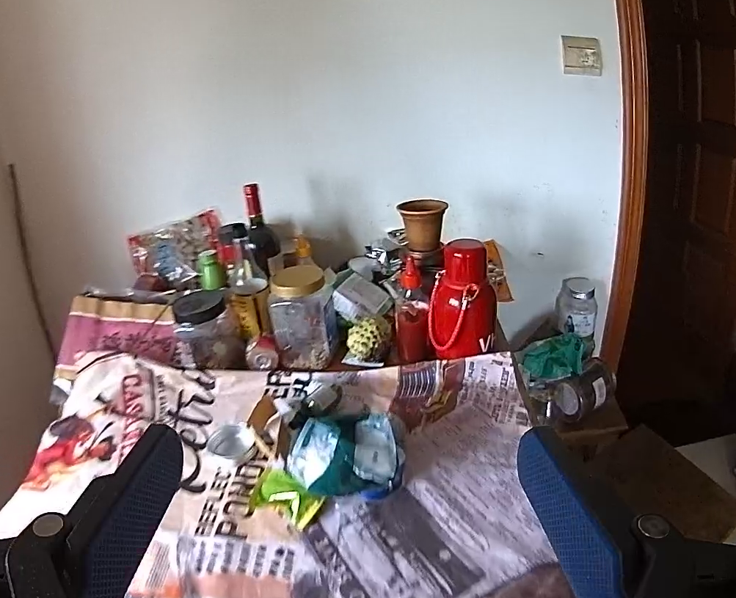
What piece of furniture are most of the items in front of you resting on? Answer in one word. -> Table
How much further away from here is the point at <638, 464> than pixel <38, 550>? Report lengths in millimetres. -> Along the optical axis, the point at <638, 464> is offset behind pixel <38, 550> by 700 millimetres.
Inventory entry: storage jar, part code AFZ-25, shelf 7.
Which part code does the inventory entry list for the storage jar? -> The part code listed is AFZ-25.
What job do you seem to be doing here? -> I seem to be picking up or sorting the small pile of items in front of me.
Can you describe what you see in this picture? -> Two blue gripper fingers reach toward a surface with a newspaper-print cover, where wrappers and a teal plastic bag lie in front of a crowd of jars, bottles and a red flask against a pale wall.
